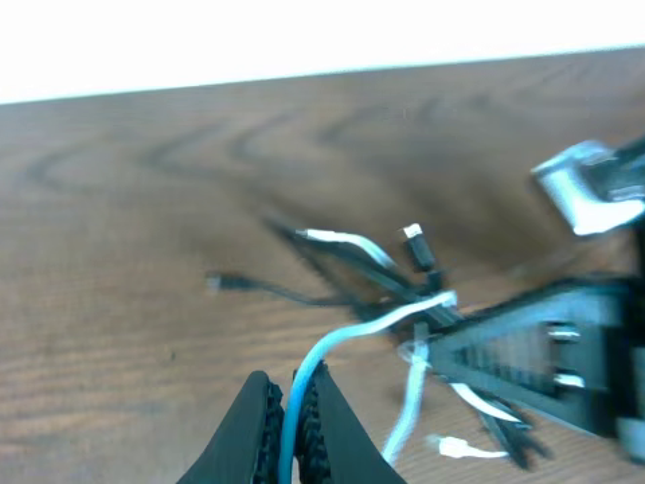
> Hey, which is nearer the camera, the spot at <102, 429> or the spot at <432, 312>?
the spot at <432, 312>
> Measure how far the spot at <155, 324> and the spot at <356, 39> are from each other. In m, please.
0.395m
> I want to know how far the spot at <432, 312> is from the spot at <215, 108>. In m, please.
0.368m
